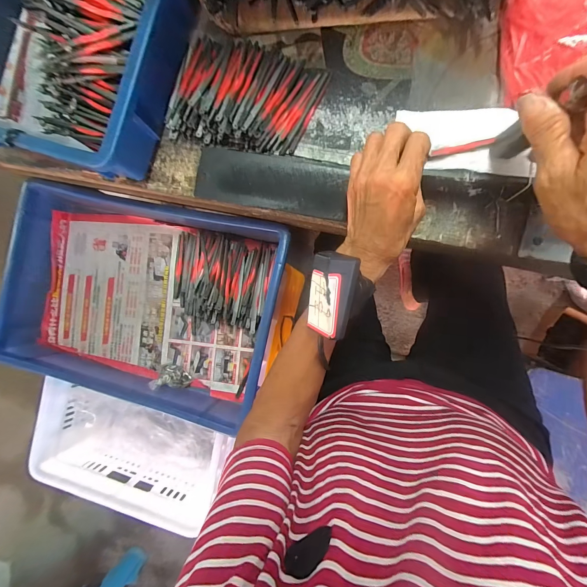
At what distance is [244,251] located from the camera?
436mm

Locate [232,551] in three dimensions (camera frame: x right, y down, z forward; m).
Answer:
(-0.040, 0.169, 0.185)

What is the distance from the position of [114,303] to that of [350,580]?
0.48 metres

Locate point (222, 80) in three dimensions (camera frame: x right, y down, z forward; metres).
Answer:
(-0.079, -0.234, 0.323)

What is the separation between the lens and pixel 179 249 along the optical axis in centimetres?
46.2

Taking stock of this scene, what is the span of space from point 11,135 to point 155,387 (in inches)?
13.27

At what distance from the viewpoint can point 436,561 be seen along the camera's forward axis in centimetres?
17.1

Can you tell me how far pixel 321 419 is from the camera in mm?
321

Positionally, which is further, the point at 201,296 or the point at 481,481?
the point at 201,296

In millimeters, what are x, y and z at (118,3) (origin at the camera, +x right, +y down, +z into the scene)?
(-174, -285, 289)

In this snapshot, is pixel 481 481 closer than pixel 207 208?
Yes

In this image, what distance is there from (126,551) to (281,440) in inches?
43.96

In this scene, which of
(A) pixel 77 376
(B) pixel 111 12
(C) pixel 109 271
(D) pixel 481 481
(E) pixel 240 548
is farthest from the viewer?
(C) pixel 109 271

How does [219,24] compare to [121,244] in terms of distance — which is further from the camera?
[121,244]

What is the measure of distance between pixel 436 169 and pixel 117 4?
1.147 ft

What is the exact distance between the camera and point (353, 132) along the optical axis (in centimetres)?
32.9

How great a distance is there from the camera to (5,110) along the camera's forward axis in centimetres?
38.1

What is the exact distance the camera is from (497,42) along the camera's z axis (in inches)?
12.13

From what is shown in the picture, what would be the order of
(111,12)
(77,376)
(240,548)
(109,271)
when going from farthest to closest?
(109,271)
(77,376)
(111,12)
(240,548)

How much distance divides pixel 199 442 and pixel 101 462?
0.602 feet

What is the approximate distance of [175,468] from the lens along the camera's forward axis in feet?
1.80

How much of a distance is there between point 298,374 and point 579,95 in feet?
0.92

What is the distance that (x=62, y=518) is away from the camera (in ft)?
3.35
